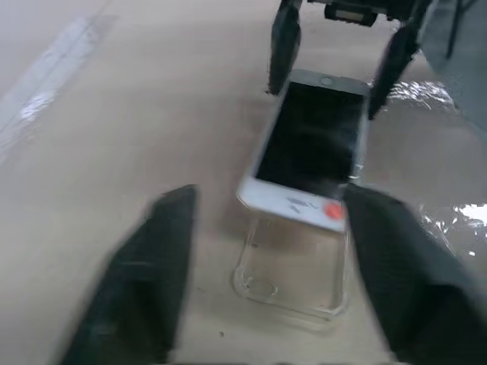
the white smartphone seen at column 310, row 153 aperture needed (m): 0.06
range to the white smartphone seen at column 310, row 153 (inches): 7
